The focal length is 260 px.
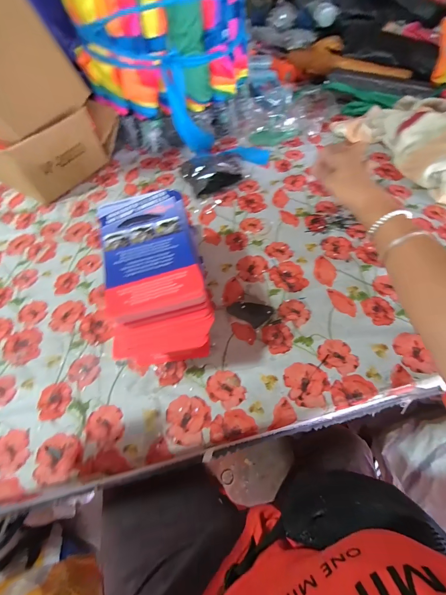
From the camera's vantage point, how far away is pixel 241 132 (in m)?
0.604

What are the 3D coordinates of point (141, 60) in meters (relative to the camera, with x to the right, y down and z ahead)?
(-0.139, -0.407, 0.460)

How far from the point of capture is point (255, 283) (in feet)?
1.207

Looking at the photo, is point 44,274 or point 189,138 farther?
point 189,138

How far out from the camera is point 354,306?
33.4 centimetres

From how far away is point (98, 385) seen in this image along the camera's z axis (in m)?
0.306

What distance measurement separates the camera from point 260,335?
12.70 inches

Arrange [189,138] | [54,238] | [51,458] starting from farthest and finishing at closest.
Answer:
1. [189,138]
2. [54,238]
3. [51,458]

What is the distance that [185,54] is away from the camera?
0.446 metres

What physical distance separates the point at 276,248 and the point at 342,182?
12.1 centimetres

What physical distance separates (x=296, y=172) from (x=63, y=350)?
48.4 centimetres

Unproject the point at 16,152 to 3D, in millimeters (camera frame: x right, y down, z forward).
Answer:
(-328, -230, 427)

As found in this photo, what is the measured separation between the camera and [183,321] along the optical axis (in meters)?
0.256

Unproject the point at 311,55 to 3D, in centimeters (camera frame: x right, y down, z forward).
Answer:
(22.2, -60.7, 66.4)

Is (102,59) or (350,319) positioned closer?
(350,319)

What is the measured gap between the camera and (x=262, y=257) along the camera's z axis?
0.392m

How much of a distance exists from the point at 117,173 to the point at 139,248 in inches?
14.36

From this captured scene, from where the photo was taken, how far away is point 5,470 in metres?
0.265

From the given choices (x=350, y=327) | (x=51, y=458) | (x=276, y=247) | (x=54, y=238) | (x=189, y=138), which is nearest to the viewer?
(x=51, y=458)

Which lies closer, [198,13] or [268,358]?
[268,358]

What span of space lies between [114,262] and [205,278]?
139 millimetres

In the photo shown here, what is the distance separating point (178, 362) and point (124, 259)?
13.2 cm

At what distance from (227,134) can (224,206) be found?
0.247 m
